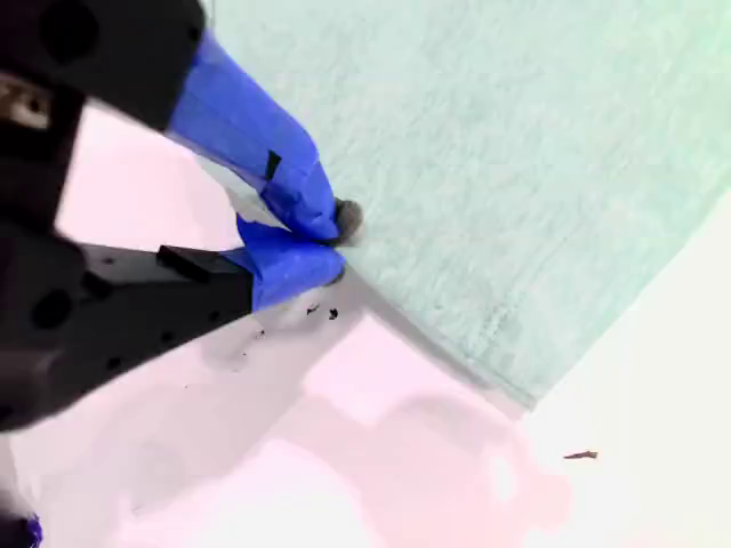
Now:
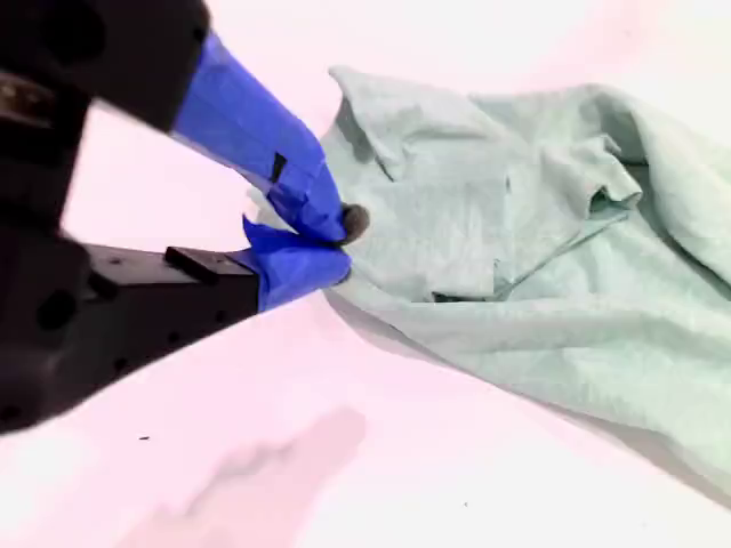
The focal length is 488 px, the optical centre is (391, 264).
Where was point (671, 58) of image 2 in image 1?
out of view
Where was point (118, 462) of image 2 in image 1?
out of view
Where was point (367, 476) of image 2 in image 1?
[169, 218]
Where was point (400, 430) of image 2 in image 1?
[201, 175]
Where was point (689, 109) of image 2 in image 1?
out of view
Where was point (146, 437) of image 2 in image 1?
out of view
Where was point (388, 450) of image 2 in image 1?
[190, 194]
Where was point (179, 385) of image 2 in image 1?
out of view
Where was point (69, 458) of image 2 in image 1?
out of view
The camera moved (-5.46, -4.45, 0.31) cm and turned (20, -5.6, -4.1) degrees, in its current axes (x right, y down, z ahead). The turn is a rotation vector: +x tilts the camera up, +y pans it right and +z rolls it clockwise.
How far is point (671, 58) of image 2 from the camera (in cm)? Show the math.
In image 1: out of view, so can't triangulate
Estimated depth: about 26.3 cm
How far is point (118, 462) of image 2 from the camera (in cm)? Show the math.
In image 1: out of view, so can't triangulate
Estimated depth: about 20.9 cm
